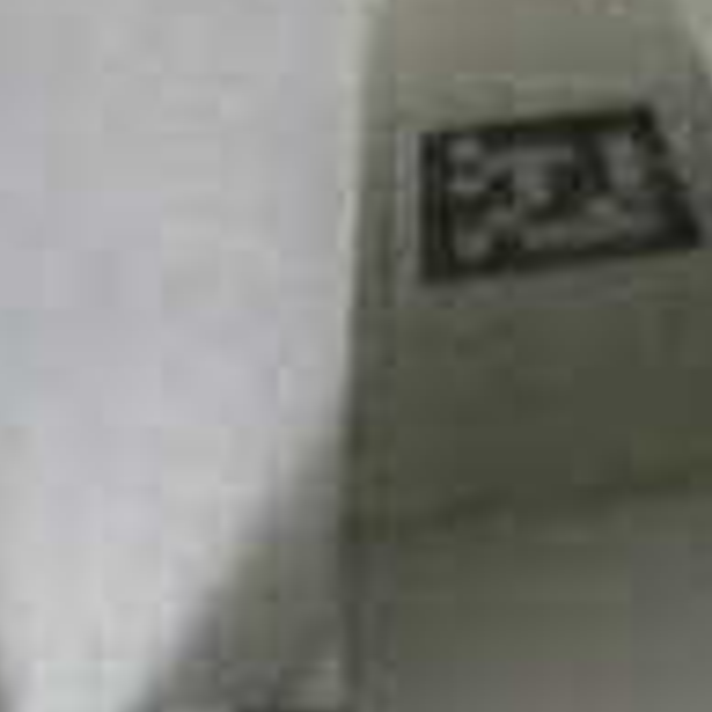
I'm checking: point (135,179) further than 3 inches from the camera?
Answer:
Yes.
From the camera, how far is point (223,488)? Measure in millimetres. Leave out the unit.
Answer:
166
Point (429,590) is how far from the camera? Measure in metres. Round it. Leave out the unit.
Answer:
0.06
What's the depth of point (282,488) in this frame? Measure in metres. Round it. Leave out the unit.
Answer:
0.17
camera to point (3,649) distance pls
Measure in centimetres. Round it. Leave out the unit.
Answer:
17
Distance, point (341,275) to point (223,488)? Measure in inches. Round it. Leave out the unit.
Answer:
1
